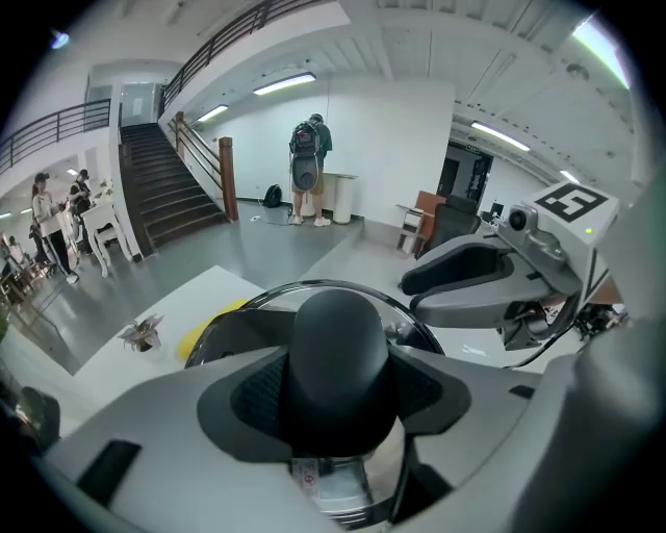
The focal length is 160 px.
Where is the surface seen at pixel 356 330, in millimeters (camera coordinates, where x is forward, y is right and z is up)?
(101, 14, -41)

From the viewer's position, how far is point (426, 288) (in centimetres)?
13.4

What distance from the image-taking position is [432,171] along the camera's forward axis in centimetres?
194.9

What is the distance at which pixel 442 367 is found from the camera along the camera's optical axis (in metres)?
0.07

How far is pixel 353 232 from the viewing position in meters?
2.19

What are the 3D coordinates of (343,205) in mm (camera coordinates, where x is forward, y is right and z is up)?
(2315, 126, 984)

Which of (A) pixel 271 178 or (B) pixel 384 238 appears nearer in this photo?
(B) pixel 384 238

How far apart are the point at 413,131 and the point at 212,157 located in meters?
3.29

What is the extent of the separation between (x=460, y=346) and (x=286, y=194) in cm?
367.4

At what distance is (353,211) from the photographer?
107.33 inches

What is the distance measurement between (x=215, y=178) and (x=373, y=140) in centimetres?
267.0

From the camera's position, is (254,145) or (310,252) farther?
(254,145)

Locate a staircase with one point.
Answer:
[165,197]

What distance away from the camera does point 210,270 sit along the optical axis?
415 millimetres

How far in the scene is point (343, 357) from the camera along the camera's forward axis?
0.291 ft

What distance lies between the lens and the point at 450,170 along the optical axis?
4.36m

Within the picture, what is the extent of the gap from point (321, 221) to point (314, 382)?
7.830 ft

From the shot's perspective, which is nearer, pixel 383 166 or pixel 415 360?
pixel 415 360
